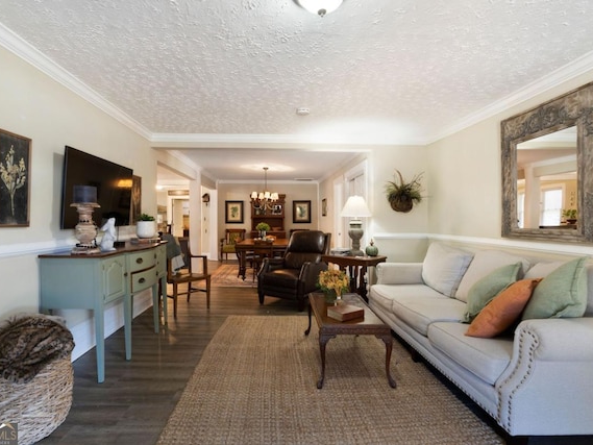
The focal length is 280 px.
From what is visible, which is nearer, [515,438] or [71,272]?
[515,438]

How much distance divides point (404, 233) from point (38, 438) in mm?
4246

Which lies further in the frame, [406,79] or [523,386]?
[406,79]

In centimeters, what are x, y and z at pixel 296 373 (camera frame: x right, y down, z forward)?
(-1, 118, 219)

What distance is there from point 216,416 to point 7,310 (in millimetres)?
1566

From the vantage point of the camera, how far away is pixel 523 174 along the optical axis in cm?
276

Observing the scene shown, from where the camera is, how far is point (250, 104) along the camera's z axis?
2891 millimetres

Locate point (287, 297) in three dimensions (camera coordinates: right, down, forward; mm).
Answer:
(-138, 1024, 3812)

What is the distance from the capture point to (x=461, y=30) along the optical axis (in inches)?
72.1

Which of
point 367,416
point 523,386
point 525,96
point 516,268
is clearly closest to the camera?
point 523,386

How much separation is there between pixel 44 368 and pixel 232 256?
6.86m

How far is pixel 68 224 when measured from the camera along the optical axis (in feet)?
7.34

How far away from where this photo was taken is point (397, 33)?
1842 mm

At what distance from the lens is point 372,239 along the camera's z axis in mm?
4212

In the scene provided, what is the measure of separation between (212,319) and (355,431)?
2218mm

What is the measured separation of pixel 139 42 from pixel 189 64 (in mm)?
367

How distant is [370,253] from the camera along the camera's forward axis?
12.7 feet

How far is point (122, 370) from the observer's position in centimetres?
221

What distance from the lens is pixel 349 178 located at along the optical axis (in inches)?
221

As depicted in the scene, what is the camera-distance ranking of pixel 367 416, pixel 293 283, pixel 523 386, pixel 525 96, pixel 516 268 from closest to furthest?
pixel 523 386 < pixel 367 416 < pixel 516 268 < pixel 525 96 < pixel 293 283

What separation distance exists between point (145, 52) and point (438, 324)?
9.44ft

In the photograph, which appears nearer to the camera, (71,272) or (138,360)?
(71,272)

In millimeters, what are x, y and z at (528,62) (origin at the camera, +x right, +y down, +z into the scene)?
(1783, -1237, 2236)
